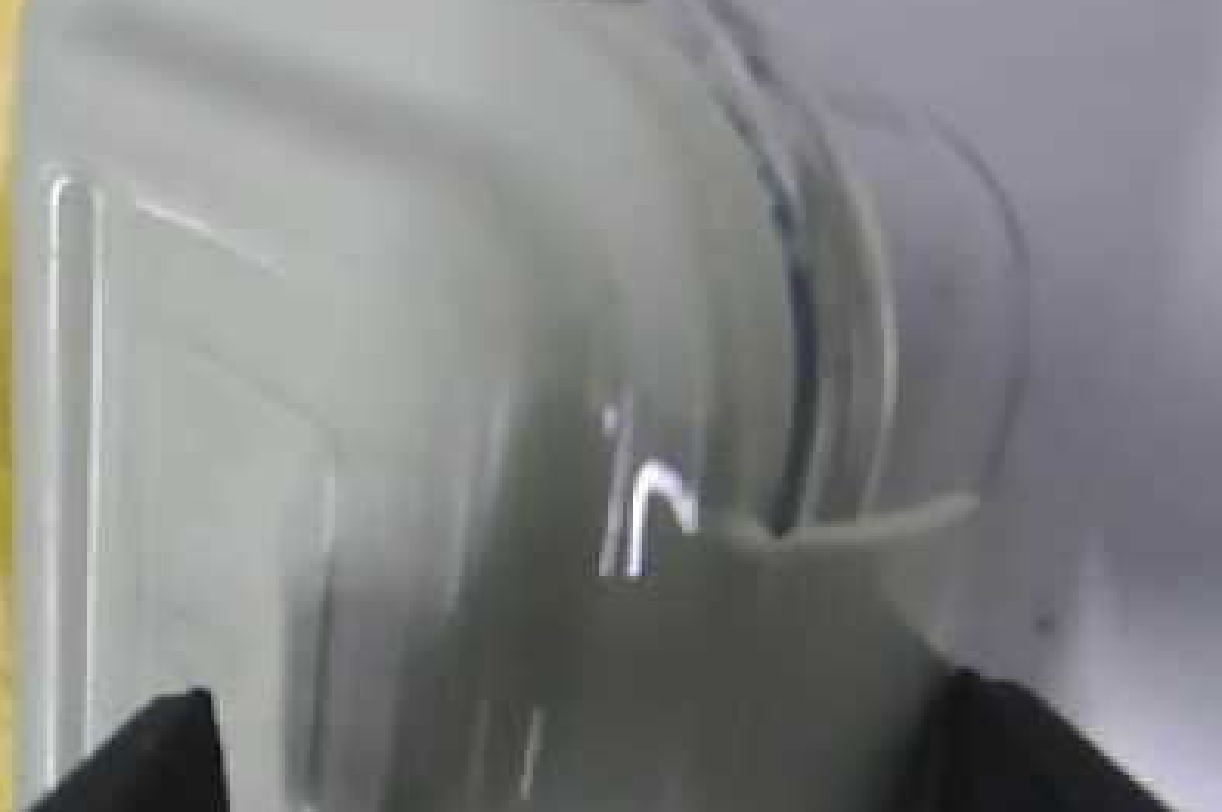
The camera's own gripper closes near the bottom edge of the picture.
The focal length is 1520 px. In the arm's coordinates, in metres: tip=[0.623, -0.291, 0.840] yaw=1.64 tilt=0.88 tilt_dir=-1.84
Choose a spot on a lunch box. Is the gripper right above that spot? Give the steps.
Lunch box: pixel (491, 621)
Where the gripper would land: (575, 789)
Error right in the picture ≈ 0.005 m, ignoring height (the point only appears left of the landing spot because of the viewpoint)
Error up in the picture ≈ 0.017 m
Picture right, in the arm's axes = (cos(yaw), sin(yaw)) = (cos(1.64), sin(1.64)) = (-0.069, 0.998)
Picture up, in the arm's axes = (-sin(yaw), cos(yaw)) = (-0.998, -0.069)
Move = error right × picture right + error up × picture up = 0.005 × (-0.069, 0.998) + 0.017 × (-0.998, -0.069) = (-0.017, 0.004) m
New position = tip + move = (0.623, -0.291) + (-0.017, 0.004) = (0.606, -0.287) m
Length of the move = √((-0.017)² + 0.004²) = 0.017 m
Lined up (within 0.02 m)? 0.017 < 0.02, so yes
